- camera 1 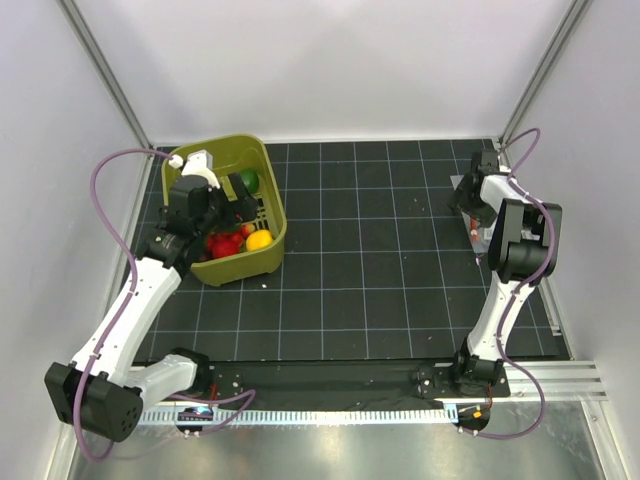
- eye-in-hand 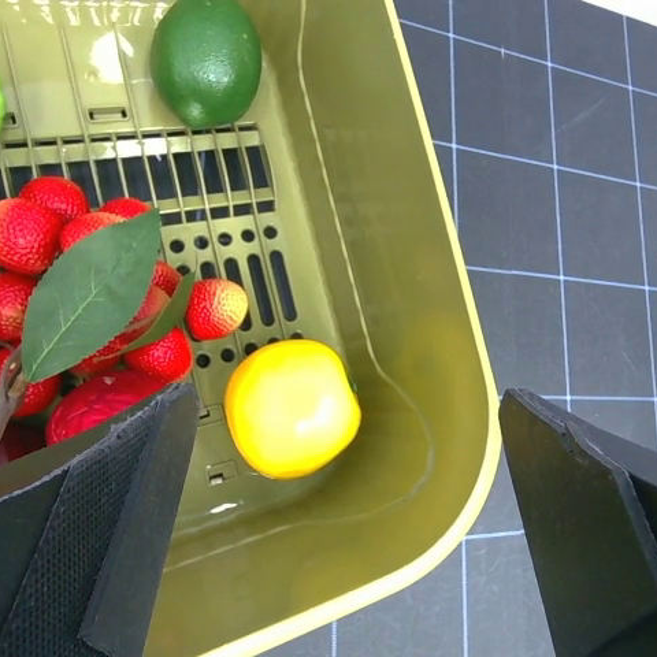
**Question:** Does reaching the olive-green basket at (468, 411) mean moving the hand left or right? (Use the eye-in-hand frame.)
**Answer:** right

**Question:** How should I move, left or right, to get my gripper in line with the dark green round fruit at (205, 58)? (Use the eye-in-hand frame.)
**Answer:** left

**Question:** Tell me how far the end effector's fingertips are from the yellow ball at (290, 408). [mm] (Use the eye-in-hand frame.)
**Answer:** approx. 137 mm

